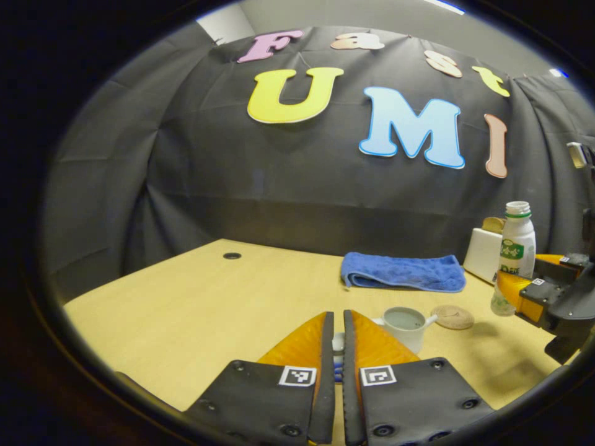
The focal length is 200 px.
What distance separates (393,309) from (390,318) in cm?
1.4

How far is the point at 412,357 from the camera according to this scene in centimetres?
6.4

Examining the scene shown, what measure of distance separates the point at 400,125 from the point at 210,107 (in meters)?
0.76

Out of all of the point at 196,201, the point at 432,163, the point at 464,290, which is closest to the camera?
the point at 464,290

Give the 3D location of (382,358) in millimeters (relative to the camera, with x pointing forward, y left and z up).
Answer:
(69, -38, -77)

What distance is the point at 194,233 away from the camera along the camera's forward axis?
78.2cm

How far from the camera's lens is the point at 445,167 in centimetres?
52.1

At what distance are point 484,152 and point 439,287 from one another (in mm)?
645

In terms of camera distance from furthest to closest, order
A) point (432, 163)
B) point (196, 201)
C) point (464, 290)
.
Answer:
point (196, 201) → point (432, 163) → point (464, 290)

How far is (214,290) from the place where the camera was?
372 mm

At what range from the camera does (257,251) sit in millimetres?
674

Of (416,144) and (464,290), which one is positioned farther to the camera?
(416,144)

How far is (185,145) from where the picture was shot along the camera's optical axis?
67.1 cm

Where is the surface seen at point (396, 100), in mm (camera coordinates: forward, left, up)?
(528, -342, 534)

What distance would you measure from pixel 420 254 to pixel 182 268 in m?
0.76

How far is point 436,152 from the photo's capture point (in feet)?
1.71

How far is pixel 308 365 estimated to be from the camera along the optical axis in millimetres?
70

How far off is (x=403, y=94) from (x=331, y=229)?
665 millimetres

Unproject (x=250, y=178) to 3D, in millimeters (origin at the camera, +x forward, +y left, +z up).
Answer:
(678, 175, 178)

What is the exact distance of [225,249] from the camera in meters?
0.67

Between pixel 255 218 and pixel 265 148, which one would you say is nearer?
pixel 265 148

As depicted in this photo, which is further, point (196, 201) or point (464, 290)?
point (196, 201)

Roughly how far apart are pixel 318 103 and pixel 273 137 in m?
0.21
